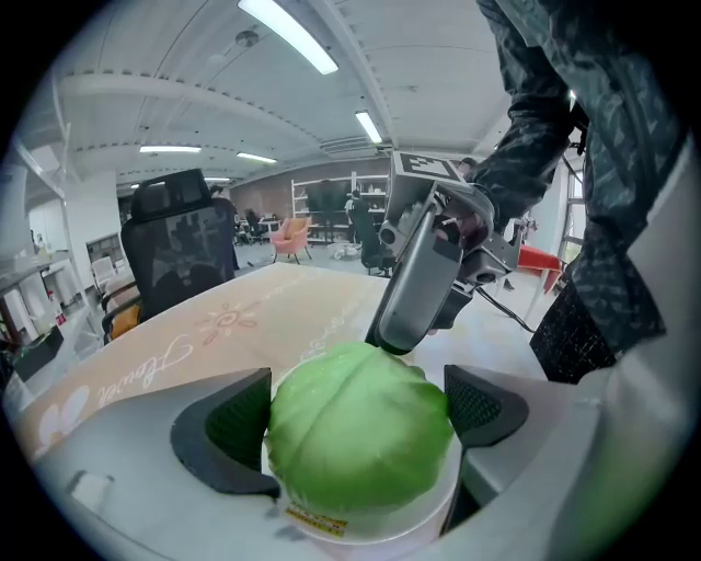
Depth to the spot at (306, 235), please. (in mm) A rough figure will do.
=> approximately 3154 mm
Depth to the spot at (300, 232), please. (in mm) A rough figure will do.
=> approximately 2990 mm
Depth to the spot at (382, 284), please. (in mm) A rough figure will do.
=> approximately 355 mm
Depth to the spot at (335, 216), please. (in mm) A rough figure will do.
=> approximately 4231 mm
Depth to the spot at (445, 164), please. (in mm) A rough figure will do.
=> approximately 129 mm
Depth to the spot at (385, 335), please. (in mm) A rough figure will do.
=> approximately 83 mm
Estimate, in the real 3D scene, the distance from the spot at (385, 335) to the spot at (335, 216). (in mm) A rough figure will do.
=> approximately 4539 mm
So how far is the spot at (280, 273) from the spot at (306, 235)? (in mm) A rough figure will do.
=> approximately 2985 mm
